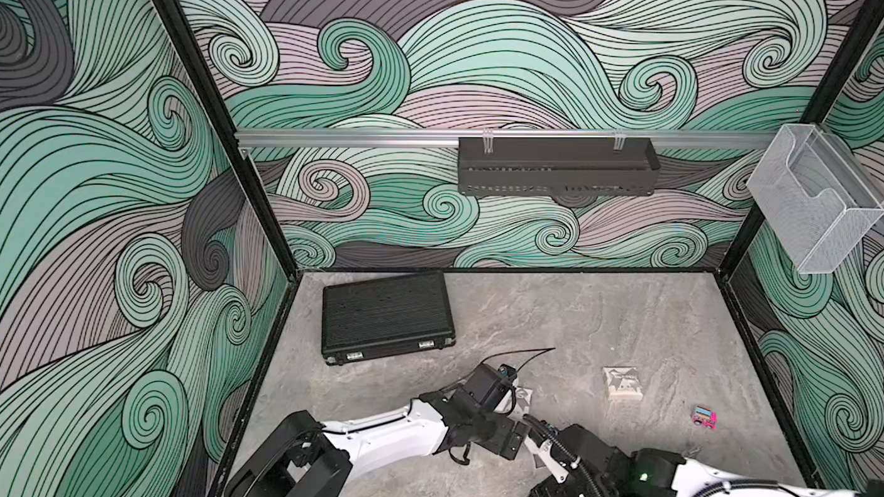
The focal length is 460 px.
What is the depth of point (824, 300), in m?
0.926
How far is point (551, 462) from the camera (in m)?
0.900
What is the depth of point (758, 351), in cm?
112.8
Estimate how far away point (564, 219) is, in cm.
117.0
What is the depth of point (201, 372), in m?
0.899
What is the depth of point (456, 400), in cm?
70.6
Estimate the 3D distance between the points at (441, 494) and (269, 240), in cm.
76.7
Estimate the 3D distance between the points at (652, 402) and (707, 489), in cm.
47.4
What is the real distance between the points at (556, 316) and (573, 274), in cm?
16.9
